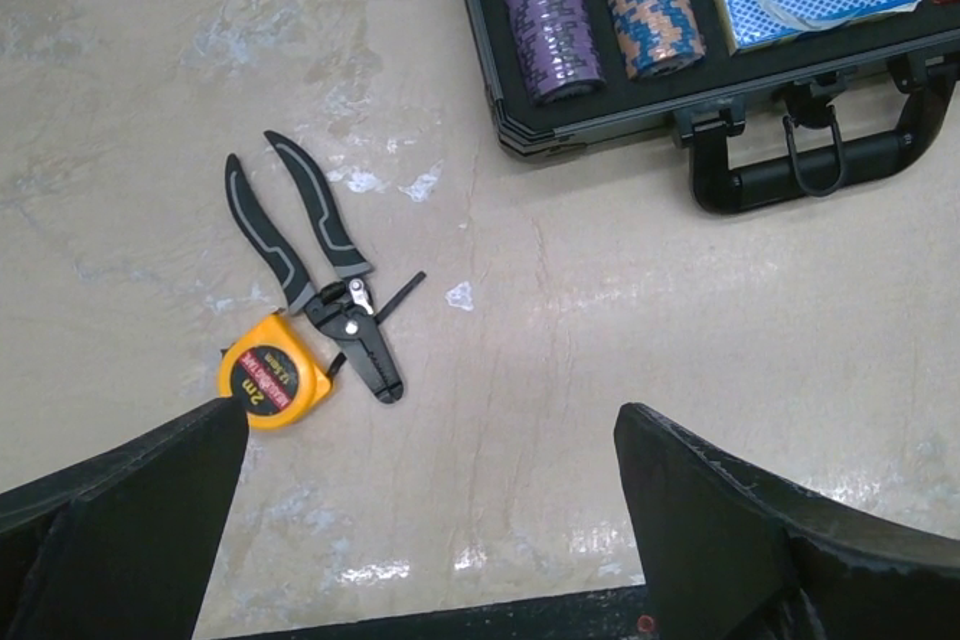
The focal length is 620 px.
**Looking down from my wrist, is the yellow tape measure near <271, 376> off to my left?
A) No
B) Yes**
B) Yes

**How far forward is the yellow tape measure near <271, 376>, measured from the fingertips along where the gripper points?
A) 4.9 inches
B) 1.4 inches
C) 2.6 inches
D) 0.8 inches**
A) 4.9 inches

